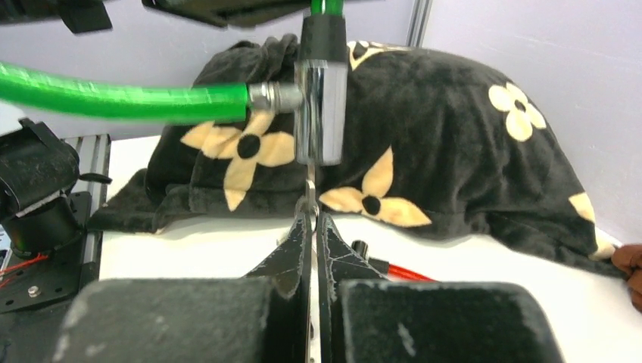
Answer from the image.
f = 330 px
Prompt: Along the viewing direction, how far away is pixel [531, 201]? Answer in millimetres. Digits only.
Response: 441

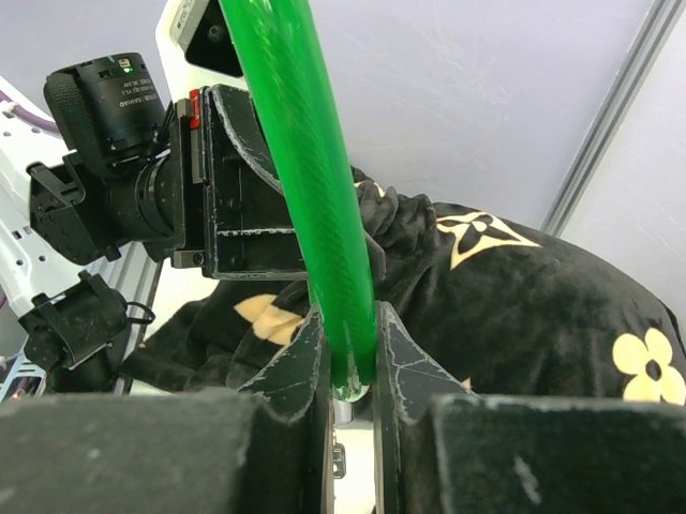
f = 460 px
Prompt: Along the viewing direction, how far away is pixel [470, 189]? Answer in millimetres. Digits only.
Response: 838

